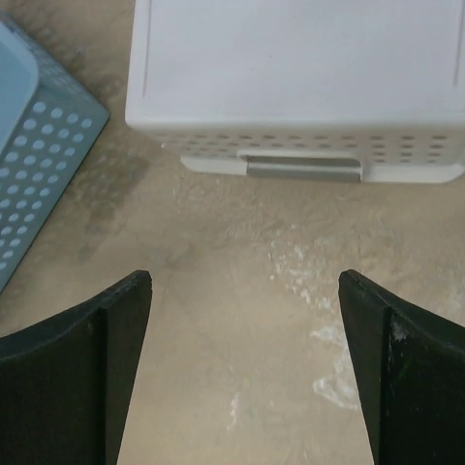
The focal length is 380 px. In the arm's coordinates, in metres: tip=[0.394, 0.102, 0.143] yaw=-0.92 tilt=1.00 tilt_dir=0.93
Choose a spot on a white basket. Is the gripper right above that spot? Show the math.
White basket: pixel (309, 89)
Going straight down, the gripper lands at: (318, 268)
Offset right in the image ≈ 0.017 m, ignoring height (the point only appears left of the landing spot because of the viewpoint)
Offset up in the image ≈ 0.090 m
Image right, in the arm's axes = (cos(yaw), sin(yaw)) = (cos(-0.92), sin(-0.92)) = (0.606, -0.796)
Image up, in the arm's axes = (-sin(yaw), cos(yaw)) = (0.796, 0.606)
Move = offset right × image right + offset up × image up = 0.017 × (0.606, -0.796) + 0.090 × (0.796, 0.606) = (0.082, 0.041) m
New position = tip + move = (0.394, 0.102) + (0.082, 0.041) = (0.476, 0.143) m
Length of the move = √(0.082² + 0.041²) = 0.092 m
Lined up (within 0.02 m)? 0.092 ≥ 0.02, so no
